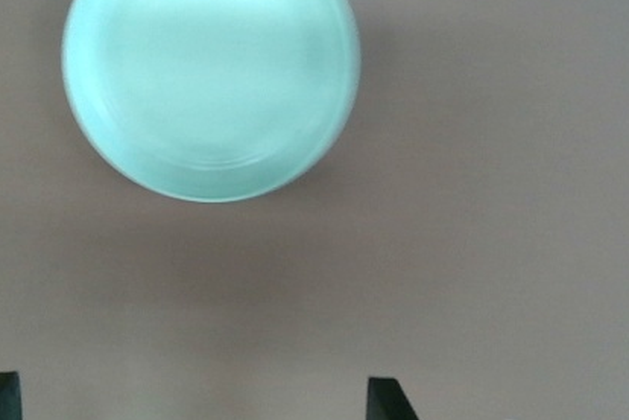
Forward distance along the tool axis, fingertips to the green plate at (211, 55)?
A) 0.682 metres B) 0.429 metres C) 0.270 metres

C) 0.270 metres

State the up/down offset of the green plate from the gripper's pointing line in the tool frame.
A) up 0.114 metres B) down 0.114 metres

A) up 0.114 metres

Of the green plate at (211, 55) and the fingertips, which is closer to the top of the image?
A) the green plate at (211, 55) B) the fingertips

A) the green plate at (211, 55)

